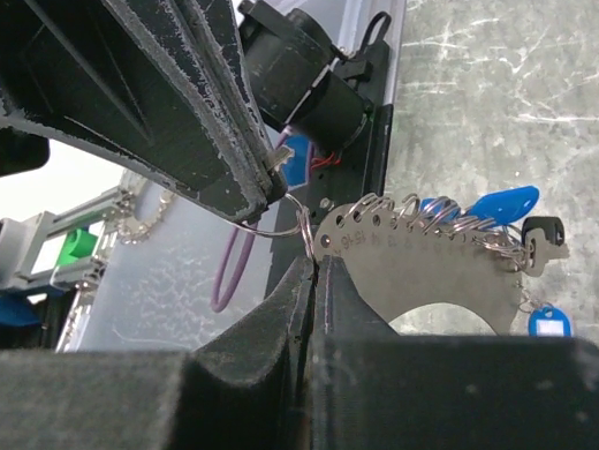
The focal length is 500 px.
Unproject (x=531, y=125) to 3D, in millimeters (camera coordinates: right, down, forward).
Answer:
(167, -72, 343)

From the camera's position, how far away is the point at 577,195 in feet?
0.980

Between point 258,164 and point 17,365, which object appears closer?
point 17,365

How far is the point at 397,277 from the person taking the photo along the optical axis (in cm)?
17.4

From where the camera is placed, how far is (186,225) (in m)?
0.646

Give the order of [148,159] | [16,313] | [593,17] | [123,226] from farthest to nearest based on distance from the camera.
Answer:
[16,313], [123,226], [593,17], [148,159]

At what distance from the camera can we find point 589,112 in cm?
31.5

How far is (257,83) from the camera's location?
1.256ft

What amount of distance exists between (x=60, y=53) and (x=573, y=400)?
6.00 inches

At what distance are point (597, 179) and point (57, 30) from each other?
297 mm

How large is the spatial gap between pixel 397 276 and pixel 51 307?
93.2 centimetres

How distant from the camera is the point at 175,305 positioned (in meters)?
0.583

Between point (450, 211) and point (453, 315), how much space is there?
0.511ft

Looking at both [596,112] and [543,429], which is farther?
[596,112]

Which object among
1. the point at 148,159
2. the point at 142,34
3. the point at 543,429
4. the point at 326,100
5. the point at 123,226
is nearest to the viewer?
the point at 543,429

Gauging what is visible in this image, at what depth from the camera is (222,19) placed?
134mm

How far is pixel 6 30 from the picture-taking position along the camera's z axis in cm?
13.9

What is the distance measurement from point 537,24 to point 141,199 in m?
0.606

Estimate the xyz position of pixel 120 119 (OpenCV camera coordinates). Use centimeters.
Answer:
(-4.8, -2.9, 13.9)

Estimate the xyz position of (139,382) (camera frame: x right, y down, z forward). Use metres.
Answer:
(-0.010, 0.010, 0.034)

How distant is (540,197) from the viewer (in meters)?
0.316

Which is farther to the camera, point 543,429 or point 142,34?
point 142,34

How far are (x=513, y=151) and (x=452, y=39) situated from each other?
0.492ft
